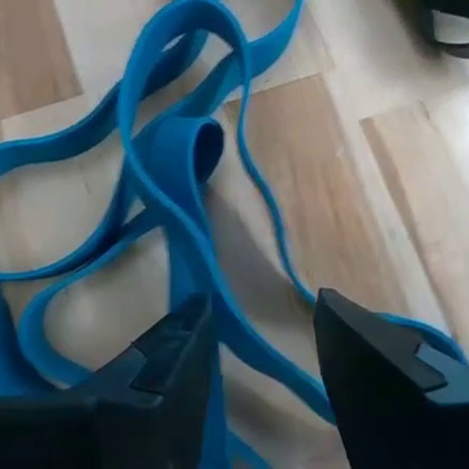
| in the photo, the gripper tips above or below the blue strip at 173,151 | below |
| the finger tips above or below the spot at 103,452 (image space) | above |
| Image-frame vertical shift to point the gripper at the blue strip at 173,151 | up |
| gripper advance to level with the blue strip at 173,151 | 2.0 cm |
